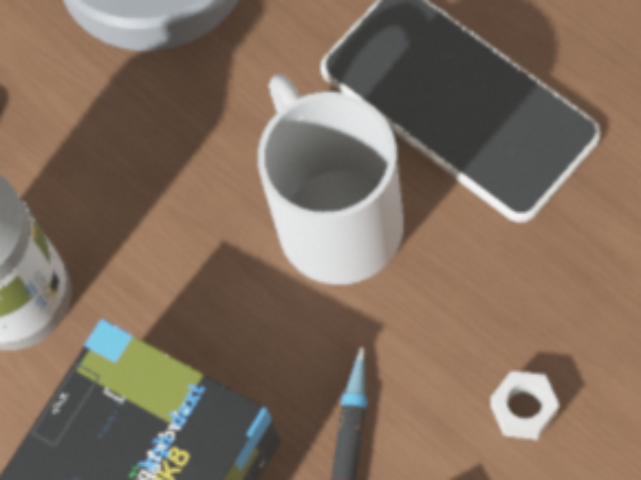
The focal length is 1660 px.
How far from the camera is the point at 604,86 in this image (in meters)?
0.993

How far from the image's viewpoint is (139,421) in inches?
34.25

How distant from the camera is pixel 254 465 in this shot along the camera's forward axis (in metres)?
0.898

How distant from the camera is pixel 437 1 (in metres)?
1.025

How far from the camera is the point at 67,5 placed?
1.029 meters

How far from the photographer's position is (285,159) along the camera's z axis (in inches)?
36.85

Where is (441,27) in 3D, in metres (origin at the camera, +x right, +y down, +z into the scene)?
(0.073, -0.127, 1.008)

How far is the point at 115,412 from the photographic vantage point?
2.864ft

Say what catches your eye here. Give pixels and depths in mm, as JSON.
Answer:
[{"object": "marker", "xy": [349, 437], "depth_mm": 912}, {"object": "nut", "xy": [531, 386], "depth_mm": 914}, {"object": "mug", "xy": [329, 175], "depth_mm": 983}]

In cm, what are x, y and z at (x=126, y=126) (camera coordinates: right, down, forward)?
(-11.6, -6.8, 101.1)

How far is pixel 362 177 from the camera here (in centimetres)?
98.1
